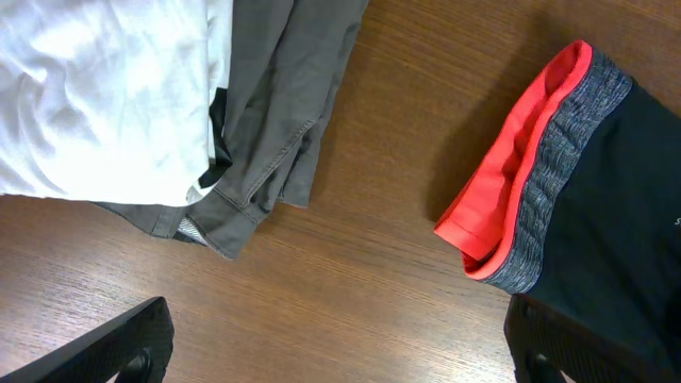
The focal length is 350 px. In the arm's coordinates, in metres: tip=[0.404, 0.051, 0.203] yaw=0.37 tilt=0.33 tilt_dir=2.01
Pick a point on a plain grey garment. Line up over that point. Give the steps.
Plain grey garment: at (294, 35)
Where the gripper would land: (345, 200)
Gap right in the image ≈ -0.039 m
Gap up in the image ≈ 0.124 m
Image right, in the arm's axes = (cos(yaw), sin(yaw)) = (cos(0.37), sin(0.37)) = (0.932, 0.362)
Image up, in the arm's axes = (-sin(yaw), cos(yaw)) = (-0.362, 0.932)
Move = gap right × image right + gap up × image up = -0.039 × (0.932, 0.362) + 0.124 × (-0.362, 0.932) = (-0.081, 0.101) m
New position = tip + move = (0.404, 0.051) + (-0.081, 0.101) = (0.323, 0.152) m
Distance to move = √((-0.081)² + 0.101²) = 0.129 m
Already lined up (within 0.02 m)? 0.129 ≥ 0.02, so no
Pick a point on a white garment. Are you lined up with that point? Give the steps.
White garment: at (114, 64)
Where the gripper would land: (345, 200)
Gap right in the image ≈ -0.138 m
Gap up in the image ≈ 0.093 m
Image right, in the arm's axes = (cos(yaw), sin(yaw)) = (cos(0.37), sin(0.37)) = (0.932, 0.362)
Image up, in the arm's axes = (-sin(yaw), cos(yaw)) = (-0.362, 0.932)
Move = gap right × image right + gap up × image up = -0.138 × (0.932, 0.362) + 0.093 × (-0.362, 0.932) = (-0.162, 0.037) m
New position = tip + move = (0.404, 0.051) + (-0.162, 0.037) = (0.242, 0.088) m
Distance to move = √((-0.162)² + 0.037²) = 0.166 m
Lined up (within 0.02 m)? 0.166 ≥ 0.02, so no
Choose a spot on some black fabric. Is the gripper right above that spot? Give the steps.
Black fabric: at (609, 282)
Where the gripper would land: (345, 200)
Gap right in the image ≈ 0.229 m
Gap up in the image ≈ -0.066 m
Image right, in the arm's axes = (cos(yaw), sin(yaw)) = (cos(0.37), sin(0.37)) = (0.932, 0.362)
Image up, in the arm's axes = (-sin(yaw), cos(yaw)) = (-0.362, 0.932)
Move = gap right × image right + gap up × image up = 0.229 × (0.932, 0.362) + (-0.066) × (-0.362, 0.932) = (0.237, 0.021) m
New position = tip + move = (0.404, 0.051) + (0.237, 0.021) = (0.641, 0.072) m
Distance to move = √(0.237² + 0.021²) = 0.238 m
Lined up (within 0.02 m)? 0.238 ≥ 0.02, so no
